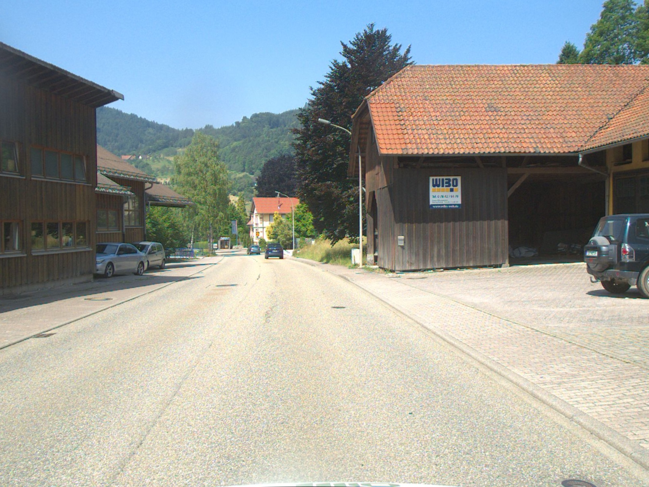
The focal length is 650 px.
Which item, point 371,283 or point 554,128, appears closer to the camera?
point 371,283

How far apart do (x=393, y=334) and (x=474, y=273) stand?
14.7 m

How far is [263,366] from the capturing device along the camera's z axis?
8128 mm

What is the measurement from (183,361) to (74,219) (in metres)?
17.7

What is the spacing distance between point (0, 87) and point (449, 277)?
52.9 feet

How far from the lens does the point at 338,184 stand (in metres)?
41.9

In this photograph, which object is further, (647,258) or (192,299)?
(192,299)

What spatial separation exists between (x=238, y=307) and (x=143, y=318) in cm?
237

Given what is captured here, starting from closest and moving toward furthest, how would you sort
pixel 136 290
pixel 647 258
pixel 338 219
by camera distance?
1. pixel 647 258
2. pixel 136 290
3. pixel 338 219

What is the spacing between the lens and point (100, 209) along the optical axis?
31748 millimetres

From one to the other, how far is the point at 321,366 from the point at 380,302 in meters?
8.76

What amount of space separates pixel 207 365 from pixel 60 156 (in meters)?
18.0

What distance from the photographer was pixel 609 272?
603 inches

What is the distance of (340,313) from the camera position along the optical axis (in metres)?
14.2

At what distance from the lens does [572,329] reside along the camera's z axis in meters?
10.8

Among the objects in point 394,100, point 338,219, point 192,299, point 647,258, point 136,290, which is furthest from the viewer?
point 338,219

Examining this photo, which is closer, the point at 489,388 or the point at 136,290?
the point at 489,388

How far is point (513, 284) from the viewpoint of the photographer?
19662mm

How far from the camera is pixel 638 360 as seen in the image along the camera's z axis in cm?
767

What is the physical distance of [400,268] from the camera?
27.0 metres

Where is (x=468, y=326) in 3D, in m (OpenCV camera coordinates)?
(2.53, 1.39, 11.58)

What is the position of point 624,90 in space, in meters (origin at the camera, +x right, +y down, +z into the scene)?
(13.51, -6.56, 29.65)

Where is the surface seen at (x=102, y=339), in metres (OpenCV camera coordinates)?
(-3.69, 1.51, 10.82)
